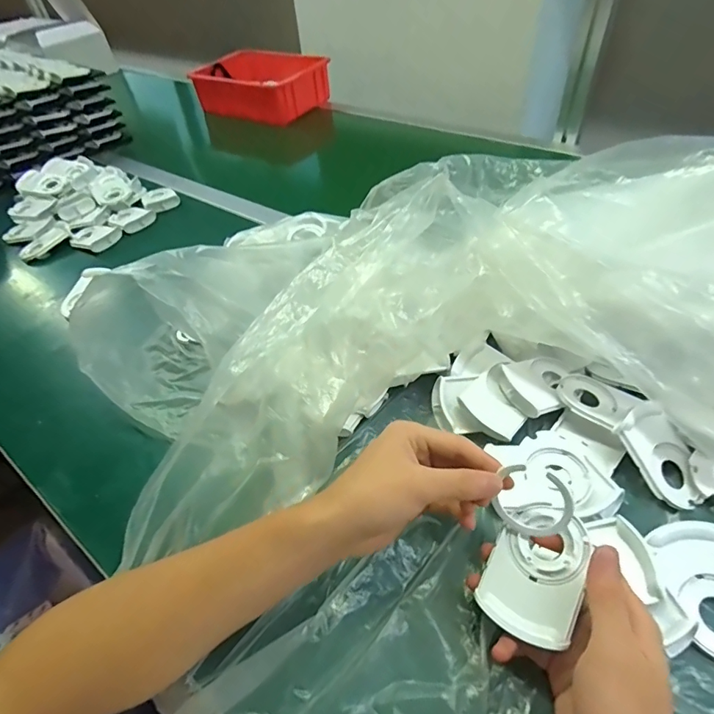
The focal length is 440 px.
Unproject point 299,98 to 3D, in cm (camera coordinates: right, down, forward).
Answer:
(-13.2, -59.3, 101.9)

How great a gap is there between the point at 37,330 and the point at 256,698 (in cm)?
51.1

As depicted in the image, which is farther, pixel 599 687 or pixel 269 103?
pixel 269 103

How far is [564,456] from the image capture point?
37.7 cm

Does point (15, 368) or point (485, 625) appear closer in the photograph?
point (485, 625)

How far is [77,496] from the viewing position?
0.40 metres

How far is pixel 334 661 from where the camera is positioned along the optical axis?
299 mm

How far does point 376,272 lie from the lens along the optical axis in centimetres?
38.0

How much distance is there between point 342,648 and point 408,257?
0.31 meters

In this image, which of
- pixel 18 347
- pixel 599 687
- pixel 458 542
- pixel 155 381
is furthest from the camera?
pixel 18 347

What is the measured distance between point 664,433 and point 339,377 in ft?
0.90

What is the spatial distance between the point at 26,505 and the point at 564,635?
162.0 centimetres

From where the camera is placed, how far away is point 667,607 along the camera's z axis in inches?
11.63

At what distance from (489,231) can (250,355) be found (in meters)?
0.23

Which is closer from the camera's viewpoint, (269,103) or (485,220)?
(485,220)

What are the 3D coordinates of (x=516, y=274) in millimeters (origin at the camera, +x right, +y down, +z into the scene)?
(140, -73, 392)

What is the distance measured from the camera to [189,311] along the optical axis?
17.46 inches

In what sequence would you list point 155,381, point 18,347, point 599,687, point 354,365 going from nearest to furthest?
point 599,687, point 354,365, point 155,381, point 18,347

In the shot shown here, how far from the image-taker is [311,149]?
1155 millimetres

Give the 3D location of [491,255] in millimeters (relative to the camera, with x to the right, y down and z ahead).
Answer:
(119, -90, 394)

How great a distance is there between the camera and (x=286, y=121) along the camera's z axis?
3.367 feet

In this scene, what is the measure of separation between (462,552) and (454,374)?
166 millimetres

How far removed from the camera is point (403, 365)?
41.4 cm
